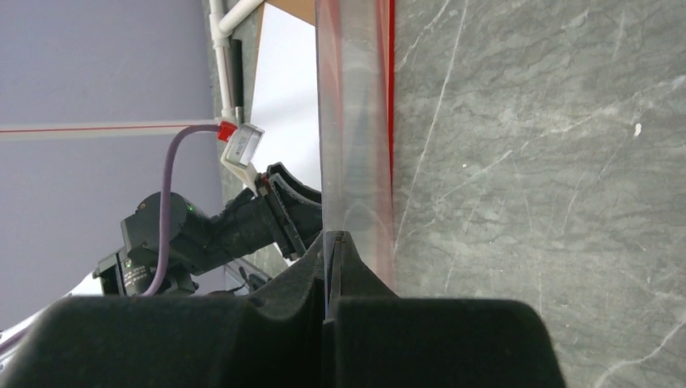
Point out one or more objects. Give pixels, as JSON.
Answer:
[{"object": "clear glossy pane", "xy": [357, 121]}]

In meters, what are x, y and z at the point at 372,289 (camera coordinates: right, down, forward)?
(0.005, 0.023, 0.083)

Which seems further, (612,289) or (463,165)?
(463,165)

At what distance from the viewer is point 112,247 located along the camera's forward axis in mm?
789

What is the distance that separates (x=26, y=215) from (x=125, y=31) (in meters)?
0.433

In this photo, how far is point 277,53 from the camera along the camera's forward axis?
56.4cm

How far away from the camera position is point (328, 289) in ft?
0.278

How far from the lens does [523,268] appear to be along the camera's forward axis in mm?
293

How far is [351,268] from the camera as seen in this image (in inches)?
3.84

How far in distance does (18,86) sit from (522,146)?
0.883 metres

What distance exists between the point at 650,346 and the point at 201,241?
38.4cm

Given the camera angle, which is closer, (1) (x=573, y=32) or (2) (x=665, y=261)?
(2) (x=665, y=261)

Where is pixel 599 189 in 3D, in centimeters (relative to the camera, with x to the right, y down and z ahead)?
(17.4, -0.2, 24.2)

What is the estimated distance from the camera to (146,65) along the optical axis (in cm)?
79.3

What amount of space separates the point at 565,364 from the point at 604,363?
29mm

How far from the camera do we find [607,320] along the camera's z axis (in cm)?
24.8

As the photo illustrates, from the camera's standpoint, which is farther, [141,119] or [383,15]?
[141,119]

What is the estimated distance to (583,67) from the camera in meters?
0.239
